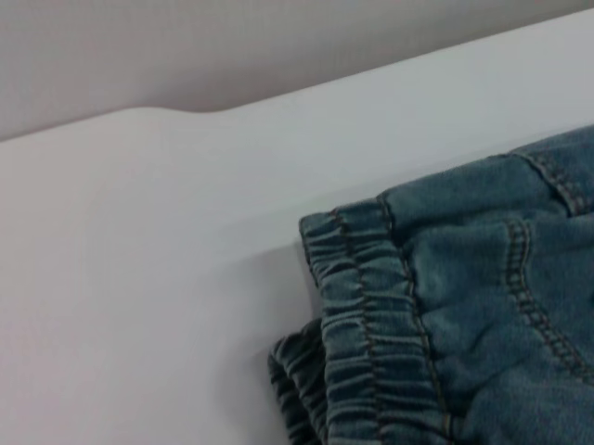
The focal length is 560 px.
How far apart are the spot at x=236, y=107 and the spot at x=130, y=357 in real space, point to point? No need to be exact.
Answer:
20 cm
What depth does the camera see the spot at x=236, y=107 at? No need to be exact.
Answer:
40 cm
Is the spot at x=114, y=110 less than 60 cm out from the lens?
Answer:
yes
